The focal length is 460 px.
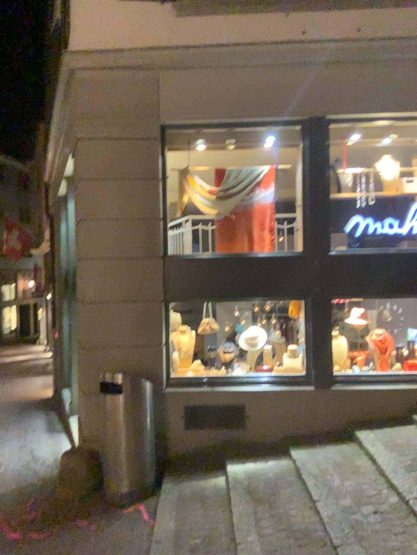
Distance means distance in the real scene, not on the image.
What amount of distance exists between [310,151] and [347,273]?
1355 mm

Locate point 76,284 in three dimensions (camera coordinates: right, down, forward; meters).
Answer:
(-1.38, 0.13, 4.84)

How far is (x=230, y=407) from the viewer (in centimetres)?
481

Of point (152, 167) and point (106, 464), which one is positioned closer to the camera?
point (106, 464)

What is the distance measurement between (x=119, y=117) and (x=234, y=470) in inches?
145

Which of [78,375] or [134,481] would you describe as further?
[78,375]

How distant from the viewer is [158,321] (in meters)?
4.84

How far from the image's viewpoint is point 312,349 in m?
4.88

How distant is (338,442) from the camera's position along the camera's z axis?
4730 mm

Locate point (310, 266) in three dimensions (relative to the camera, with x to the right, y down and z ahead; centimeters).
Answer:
(110, -5, 491)

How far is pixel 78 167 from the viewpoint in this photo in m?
4.78

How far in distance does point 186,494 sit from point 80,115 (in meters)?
3.85

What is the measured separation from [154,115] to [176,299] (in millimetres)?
1961

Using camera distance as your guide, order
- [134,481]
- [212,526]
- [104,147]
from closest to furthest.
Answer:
[212,526]
[134,481]
[104,147]

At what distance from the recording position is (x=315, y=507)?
3451 millimetres

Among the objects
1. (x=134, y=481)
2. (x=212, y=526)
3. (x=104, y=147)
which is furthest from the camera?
(x=104, y=147)

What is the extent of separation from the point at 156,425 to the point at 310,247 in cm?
249

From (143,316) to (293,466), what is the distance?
206 cm

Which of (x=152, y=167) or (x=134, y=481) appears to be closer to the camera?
(x=134, y=481)

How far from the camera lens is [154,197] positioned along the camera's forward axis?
4840mm

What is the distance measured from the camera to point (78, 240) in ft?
15.8

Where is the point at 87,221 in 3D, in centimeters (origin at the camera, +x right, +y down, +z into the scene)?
(-126, -53, 481)

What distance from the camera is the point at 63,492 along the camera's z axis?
4387 mm
